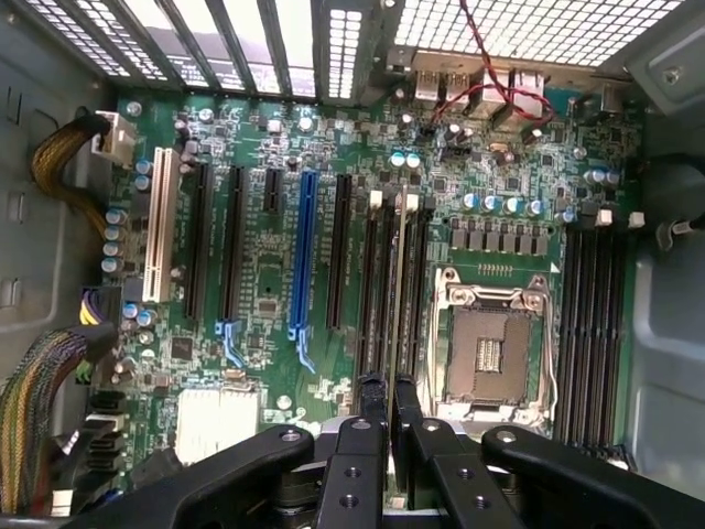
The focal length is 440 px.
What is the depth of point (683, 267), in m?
0.240
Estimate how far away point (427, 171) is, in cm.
26.3
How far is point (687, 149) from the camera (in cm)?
23.6
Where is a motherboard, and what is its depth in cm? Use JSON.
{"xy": [300, 248], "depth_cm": 24.9}
